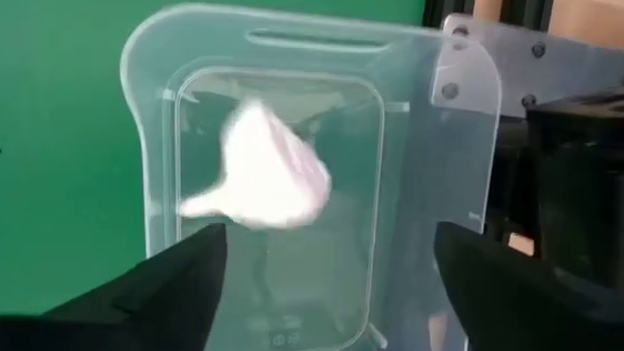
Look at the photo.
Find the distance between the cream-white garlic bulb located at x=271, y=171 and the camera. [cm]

16.6 centimeters

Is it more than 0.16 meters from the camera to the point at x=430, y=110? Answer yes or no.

yes

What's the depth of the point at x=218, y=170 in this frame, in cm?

19.9 centimeters

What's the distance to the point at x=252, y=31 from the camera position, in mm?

190 millimeters

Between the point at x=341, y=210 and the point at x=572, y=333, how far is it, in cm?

16.3 centimeters

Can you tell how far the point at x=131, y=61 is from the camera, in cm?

17.8 centimeters

